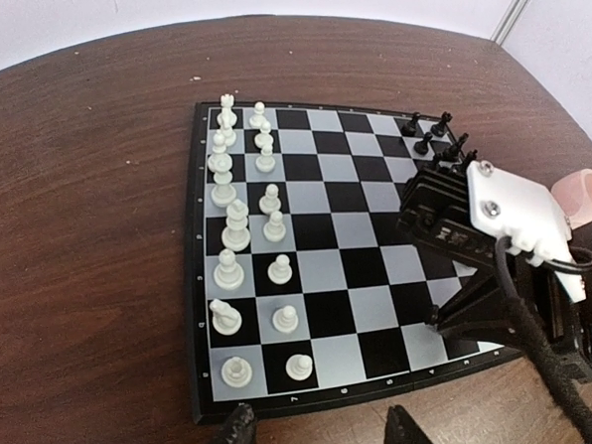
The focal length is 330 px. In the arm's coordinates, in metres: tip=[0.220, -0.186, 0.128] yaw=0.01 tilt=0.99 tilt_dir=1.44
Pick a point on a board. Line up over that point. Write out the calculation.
Board: pixel (363, 290)
Where the gripper would land: (282, 424)
Offset right in the image ≈ 0.051 m
Offset up in the image ≈ 0.091 m
Image right, in the arm's axes = (cos(yaw), sin(yaw)) = (cos(0.01), sin(0.01)) = (1.000, 0.010)
Image up, in the arm's axes = (-sin(yaw), cos(yaw)) = (-0.010, 1.000)
Move = offset right · image right + offset up · image up = 0.051 · (1.000, 0.010) + 0.091 · (-0.010, 1.000) = (0.050, 0.092) m
New position = tip + move = (0.220, -0.186) + (0.050, 0.092) = (0.270, -0.094) m
Length of the move = √(0.050² + 0.092²) = 0.105 m
Lined up before the move (within 0.02 m)? 0.105 ≥ 0.02, so no
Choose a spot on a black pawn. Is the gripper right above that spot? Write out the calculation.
Black pawn: pixel (420, 148)
Where the gripper would land: (282, 424)
Offset right in the image ≈ 0.120 m
Offset up in the image ≈ 0.246 m
Image right, in the arm's axes = (cos(yaw), sin(yaw)) = (cos(0.01), sin(0.01)) = (1.000, 0.010)
Image up, in the arm's axes = (-sin(yaw), cos(yaw)) = (-0.010, 1.000)
Move = offset right · image right + offset up · image up = 0.120 · (1.000, 0.010) + 0.246 · (-0.010, 1.000) = (0.118, 0.247) m
New position = tip + move = (0.220, -0.186) + (0.118, 0.247) = (0.338, 0.061) m
Length of the move = √(0.118² + 0.247²) = 0.274 m
Lined up (within 0.02 m)? 0.274 ≥ 0.02, so no
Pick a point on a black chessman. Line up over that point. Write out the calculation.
Black chessman: pixel (438, 129)
Where the gripper would land: (282, 424)
Offset right in the image ≈ 0.150 m
Offset up in the image ≈ 0.284 m
Image right, in the arm's axes = (cos(yaw), sin(yaw)) = (cos(0.01), sin(0.01)) = (1.000, 0.010)
Image up, in the arm's axes = (-sin(yaw), cos(yaw)) = (-0.010, 1.000)
Move = offset right · image right + offset up · image up = 0.150 · (1.000, 0.010) + 0.284 · (-0.010, 1.000) = (0.147, 0.285) m
New position = tip + move = (0.220, -0.186) + (0.147, 0.285) = (0.367, 0.099) m
Length of the move = √(0.147² + 0.285²) = 0.321 m
Lined up before the move (within 0.02 m)? 0.321 ≥ 0.02, so no
